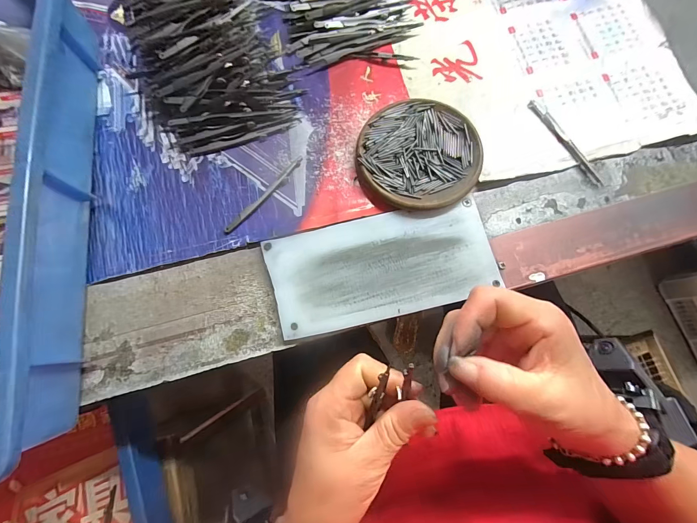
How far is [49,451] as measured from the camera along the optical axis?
16.94 inches

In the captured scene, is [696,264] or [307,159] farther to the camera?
[696,264]

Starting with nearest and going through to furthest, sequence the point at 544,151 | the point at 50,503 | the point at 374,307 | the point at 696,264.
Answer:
the point at 374,307 → the point at 544,151 → the point at 50,503 → the point at 696,264

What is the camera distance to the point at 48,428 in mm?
239

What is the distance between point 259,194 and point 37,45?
21.1cm

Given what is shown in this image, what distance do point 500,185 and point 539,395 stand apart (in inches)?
8.16

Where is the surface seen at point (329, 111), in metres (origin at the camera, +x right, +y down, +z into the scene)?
(-0.020, -0.154, 0.335)

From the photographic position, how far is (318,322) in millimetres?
283

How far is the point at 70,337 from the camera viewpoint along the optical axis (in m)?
0.270

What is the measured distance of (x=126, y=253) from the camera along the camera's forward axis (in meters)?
0.307

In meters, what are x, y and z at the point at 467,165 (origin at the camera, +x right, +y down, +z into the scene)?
(0.111, -0.090, 0.305)

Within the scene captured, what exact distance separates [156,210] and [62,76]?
0.143 m

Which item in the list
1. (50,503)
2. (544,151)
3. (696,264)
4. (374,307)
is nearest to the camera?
(374,307)

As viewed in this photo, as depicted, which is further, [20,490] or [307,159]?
[20,490]

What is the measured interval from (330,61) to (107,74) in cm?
24.1

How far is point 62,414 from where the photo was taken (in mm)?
254

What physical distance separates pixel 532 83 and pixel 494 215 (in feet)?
0.510

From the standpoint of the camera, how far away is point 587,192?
31.2 centimetres

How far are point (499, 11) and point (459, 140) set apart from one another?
0.179 meters

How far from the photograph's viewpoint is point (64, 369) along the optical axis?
259mm

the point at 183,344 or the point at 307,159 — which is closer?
the point at 183,344

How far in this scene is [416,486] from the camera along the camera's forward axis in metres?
0.326

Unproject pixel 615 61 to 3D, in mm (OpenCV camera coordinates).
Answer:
(279, -209, 342)
